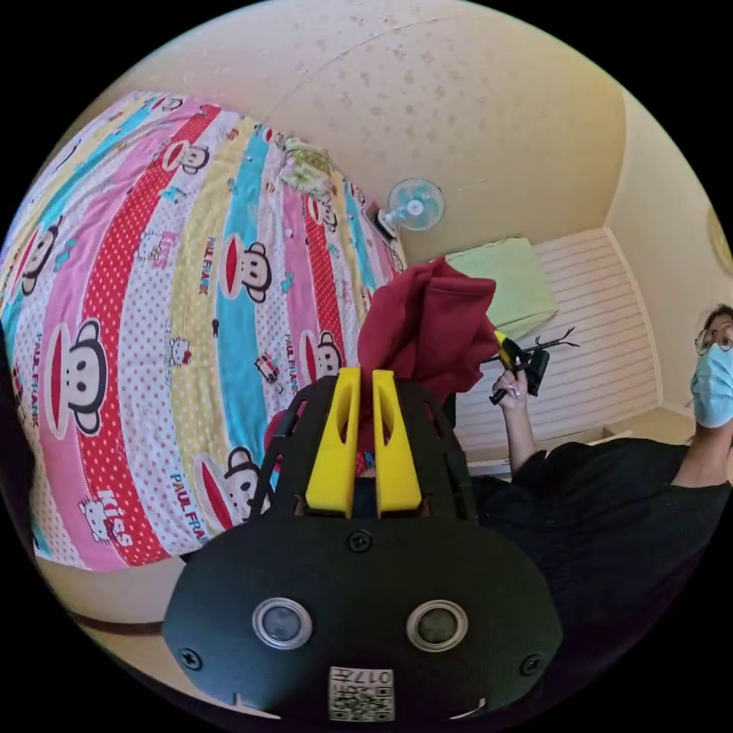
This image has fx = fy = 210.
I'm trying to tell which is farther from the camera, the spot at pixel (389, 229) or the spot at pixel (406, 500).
the spot at pixel (389, 229)
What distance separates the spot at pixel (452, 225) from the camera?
144.4 cm
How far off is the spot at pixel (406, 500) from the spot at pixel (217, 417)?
40.3 cm
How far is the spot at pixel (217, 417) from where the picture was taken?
33.5 cm
